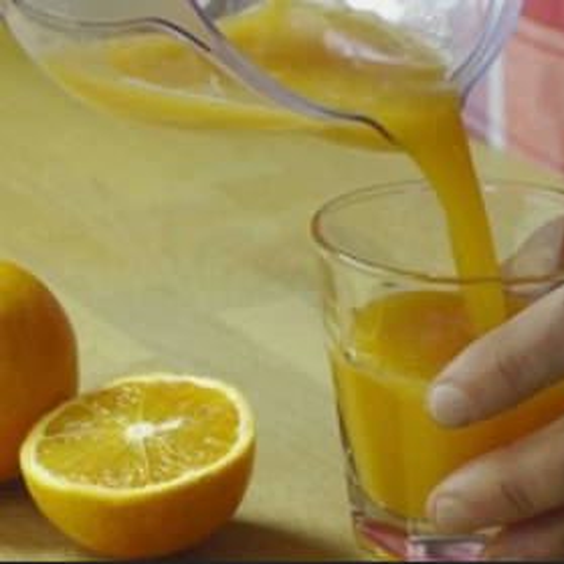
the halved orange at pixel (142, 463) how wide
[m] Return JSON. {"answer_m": 0.066}
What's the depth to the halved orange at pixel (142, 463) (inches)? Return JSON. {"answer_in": 29.5}
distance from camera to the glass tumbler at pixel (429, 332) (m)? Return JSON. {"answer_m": 0.733}
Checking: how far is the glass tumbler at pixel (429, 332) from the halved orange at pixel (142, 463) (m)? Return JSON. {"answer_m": 0.093}
